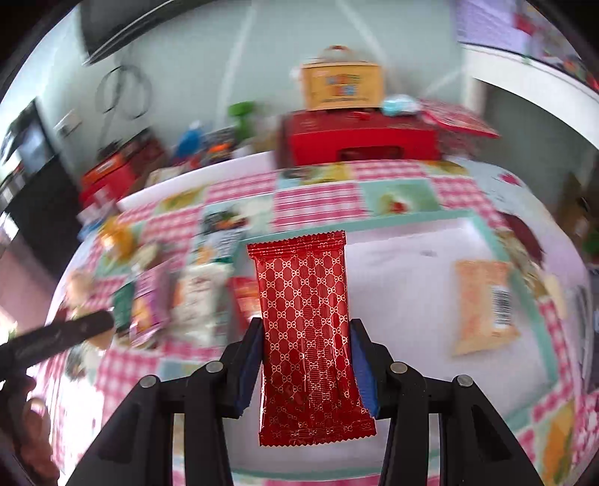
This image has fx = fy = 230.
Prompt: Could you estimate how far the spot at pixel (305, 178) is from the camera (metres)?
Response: 0.351

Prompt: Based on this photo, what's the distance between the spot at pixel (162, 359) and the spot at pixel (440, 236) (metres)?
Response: 0.356

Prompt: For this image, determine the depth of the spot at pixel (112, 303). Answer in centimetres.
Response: 22.8

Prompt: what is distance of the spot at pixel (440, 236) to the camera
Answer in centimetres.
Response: 24.9

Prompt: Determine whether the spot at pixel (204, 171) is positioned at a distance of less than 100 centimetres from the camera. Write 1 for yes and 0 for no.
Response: 1

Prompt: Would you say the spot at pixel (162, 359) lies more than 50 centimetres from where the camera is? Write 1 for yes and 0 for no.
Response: 0

